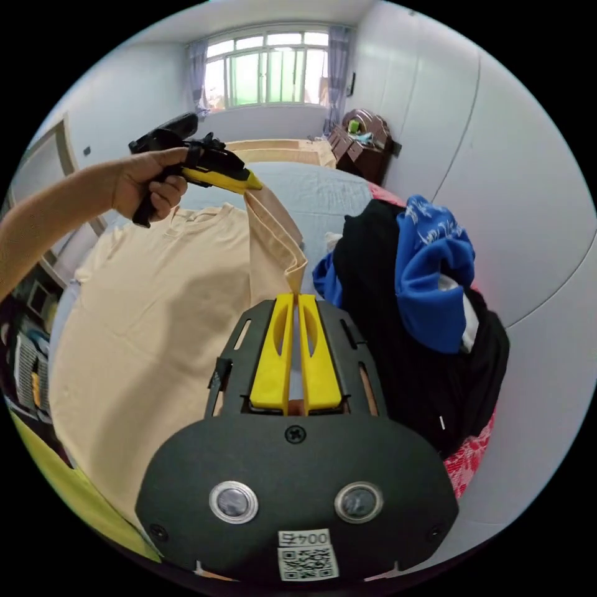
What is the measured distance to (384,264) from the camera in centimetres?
21.8

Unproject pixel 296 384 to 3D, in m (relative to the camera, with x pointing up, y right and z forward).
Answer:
(-0.110, -0.004, 0.216)

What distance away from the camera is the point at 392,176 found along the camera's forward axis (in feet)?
2.61

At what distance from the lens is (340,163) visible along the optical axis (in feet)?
3.51

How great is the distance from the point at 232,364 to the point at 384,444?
0.226ft

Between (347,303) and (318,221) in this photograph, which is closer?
(347,303)

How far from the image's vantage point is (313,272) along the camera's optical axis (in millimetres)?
294

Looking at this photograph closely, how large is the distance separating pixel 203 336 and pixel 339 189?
1.853 feet

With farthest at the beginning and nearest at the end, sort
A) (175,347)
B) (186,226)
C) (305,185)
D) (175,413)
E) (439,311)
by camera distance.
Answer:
(305,185) → (186,226) → (175,347) → (175,413) → (439,311)

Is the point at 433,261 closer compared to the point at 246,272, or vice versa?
the point at 433,261

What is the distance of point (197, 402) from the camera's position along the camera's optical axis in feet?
0.61

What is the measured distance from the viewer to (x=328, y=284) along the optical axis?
26.6 cm

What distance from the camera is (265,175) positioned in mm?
529

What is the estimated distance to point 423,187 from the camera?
1.837 ft

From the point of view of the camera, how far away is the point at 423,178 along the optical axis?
1.771 ft

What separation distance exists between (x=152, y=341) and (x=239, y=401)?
0.28 m

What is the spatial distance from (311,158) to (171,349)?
6.426ft

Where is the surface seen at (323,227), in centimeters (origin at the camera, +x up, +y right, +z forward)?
(17.6, 5.5, 38.2)

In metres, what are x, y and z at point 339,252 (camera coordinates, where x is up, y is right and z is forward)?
(0.081, 0.063, 0.268)

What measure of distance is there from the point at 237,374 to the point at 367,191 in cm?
66.1

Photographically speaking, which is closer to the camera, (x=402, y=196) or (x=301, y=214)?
(x=301, y=214)

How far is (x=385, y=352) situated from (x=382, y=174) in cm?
124.2

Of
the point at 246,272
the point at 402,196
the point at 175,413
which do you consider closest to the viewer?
the point at 175,413
